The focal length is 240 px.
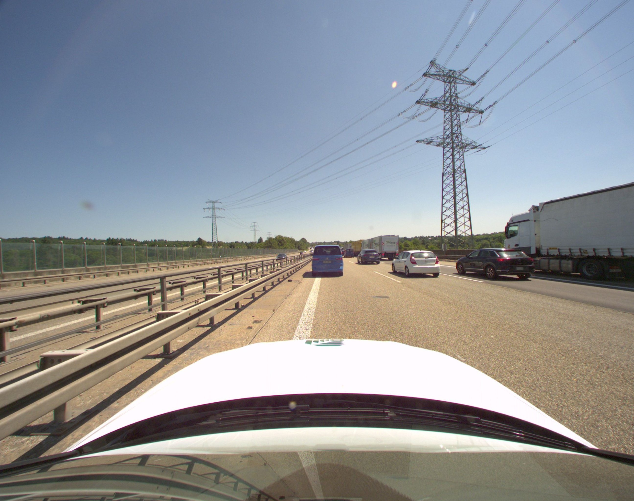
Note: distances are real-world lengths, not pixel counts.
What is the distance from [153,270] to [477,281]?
37.2 metres

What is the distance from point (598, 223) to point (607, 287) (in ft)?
11.9

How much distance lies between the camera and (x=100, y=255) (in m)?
25.4

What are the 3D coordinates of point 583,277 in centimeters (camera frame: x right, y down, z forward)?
(1310, 138, 1186)

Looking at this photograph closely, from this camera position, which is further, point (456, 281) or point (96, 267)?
point (96, 267)

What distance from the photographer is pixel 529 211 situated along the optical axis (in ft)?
46.8

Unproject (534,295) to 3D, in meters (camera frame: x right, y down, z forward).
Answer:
(6.79, 1.45, 7.56)

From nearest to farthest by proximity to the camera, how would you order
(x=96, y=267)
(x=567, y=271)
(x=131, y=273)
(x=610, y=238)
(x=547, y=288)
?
(x=547, y=288) → (x=610, y=238) → (x=567, y=271) → (x=96, y=267) → (x=131, y=273)

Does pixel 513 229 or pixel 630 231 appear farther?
pixel 513 229

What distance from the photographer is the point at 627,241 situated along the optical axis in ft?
31.3

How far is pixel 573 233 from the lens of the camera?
11.6 meters

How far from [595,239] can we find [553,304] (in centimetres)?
775

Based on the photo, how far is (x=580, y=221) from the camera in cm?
1123

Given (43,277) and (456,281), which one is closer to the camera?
(456,281)

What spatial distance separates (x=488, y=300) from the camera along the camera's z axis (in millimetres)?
6925

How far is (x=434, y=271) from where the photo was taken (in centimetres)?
1249

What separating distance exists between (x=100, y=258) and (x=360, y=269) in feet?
90.1

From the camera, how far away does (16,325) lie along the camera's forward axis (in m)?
3.32

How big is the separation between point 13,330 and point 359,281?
10232 mm

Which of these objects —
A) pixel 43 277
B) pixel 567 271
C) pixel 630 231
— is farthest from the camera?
pixel 43 277

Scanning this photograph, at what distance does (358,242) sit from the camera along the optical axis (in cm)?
5814

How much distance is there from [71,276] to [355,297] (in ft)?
87.5

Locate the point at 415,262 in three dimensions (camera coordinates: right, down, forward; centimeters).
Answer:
(507, 71, 1273)
